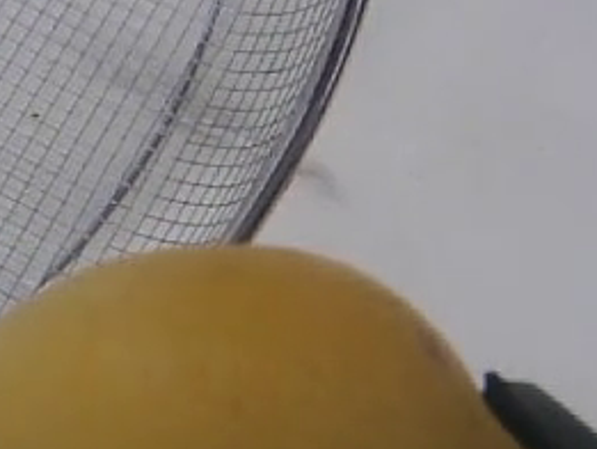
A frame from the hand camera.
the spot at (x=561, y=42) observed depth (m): 0.36
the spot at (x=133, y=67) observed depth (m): 0.34
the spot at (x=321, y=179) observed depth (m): 0.34
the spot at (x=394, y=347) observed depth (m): 0.10
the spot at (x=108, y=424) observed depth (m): 0.09
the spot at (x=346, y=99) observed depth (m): 0.35
